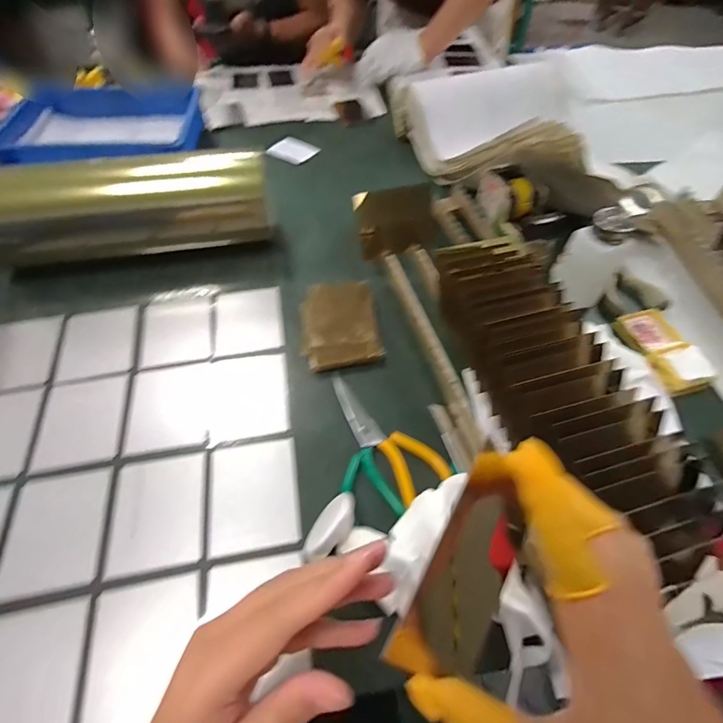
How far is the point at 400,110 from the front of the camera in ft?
2.295

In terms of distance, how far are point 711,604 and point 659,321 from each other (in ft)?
1.043

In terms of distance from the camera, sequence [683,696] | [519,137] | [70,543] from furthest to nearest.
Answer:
[519,137]
[70,543]
[683,696]

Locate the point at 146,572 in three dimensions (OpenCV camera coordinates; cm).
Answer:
(-18.4, 18.0, 33.6)

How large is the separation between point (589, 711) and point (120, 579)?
349mm

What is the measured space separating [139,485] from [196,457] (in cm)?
5.5

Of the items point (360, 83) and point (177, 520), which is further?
point (360, 83)

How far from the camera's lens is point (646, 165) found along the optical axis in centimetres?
66.2

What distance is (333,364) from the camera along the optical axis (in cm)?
44.6

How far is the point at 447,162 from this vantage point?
639 millimetres

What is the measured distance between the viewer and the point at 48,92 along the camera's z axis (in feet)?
2.349

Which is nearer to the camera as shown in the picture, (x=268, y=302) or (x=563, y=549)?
(x=563, y=549)

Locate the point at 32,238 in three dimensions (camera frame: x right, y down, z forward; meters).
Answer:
(-0.419, -0.157, 0.501)

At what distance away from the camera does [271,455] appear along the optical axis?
1.299 feet

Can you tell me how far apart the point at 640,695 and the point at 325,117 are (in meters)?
0.885

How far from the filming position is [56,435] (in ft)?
1.330

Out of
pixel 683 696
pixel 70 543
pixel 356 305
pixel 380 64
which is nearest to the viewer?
pixel 683 696

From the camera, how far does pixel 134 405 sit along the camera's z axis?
1.381 feet

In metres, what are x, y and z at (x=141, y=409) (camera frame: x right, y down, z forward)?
(-0.234, 0.051, 0.418)

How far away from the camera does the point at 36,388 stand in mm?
434

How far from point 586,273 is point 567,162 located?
147 mm

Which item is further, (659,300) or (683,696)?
(659,300)

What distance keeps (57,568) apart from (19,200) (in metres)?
0.418
